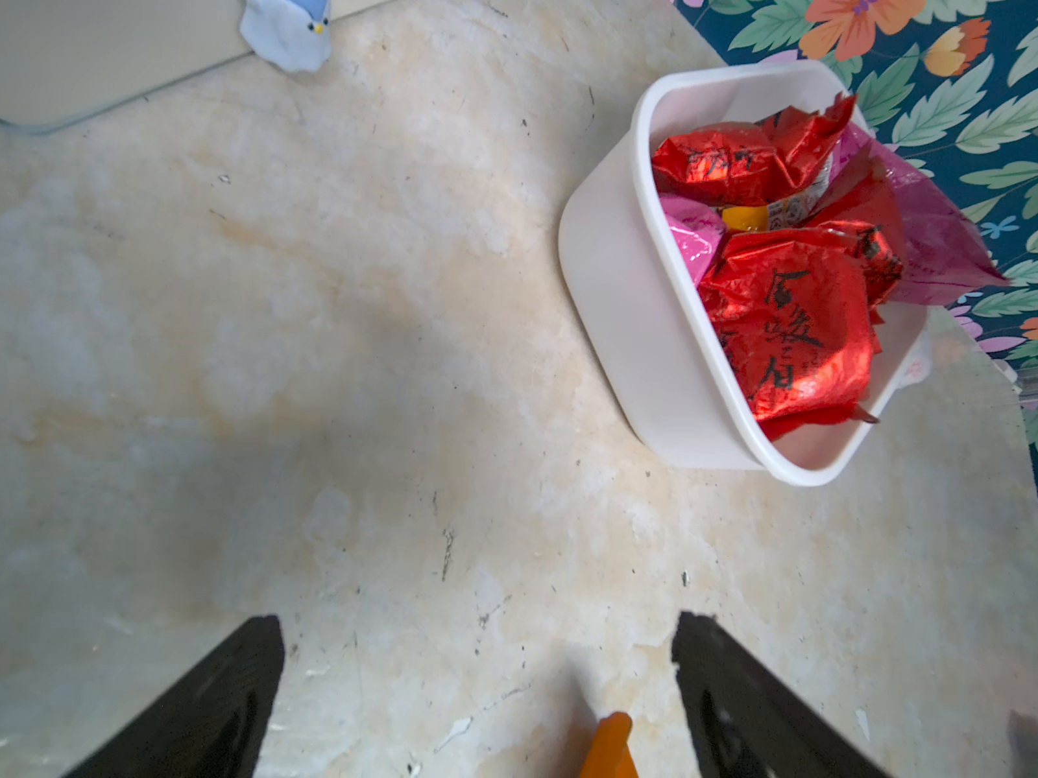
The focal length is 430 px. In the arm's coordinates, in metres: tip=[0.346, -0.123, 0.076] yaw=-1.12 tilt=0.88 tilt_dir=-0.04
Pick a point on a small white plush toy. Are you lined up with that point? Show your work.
Small white plush toy: pixel (284, 28)
Going straight down, the gripper lands at: (397, 596)
Error right in the image ≈ -0.058 m
Error up in the image ≈ 0.163 m
Image right, in the arm's axes = (cos(yaw), sin(yaw)) = (cos(-1.12), sin(-1.12)) = (0.436, -0.900)
Image up, in the arm's axes = (-sin(yaw), cos(yaw)) = (0.900, 0.436)
Move = error right × image right + error up × image up = -0.058 × (0.436, -0.900) + 0.163 × (0.900, 0.436) = (0.121, 0.123) m
Target = tip + move = (0.346, -0.123) + (0.121, 0.123) = (0.467, 0.000) m
Distance to move = √(0.121² + 0.123²) = 0.173 m
Lined up (within 0.02 m)? 0.173 ≥ 0.02, so no
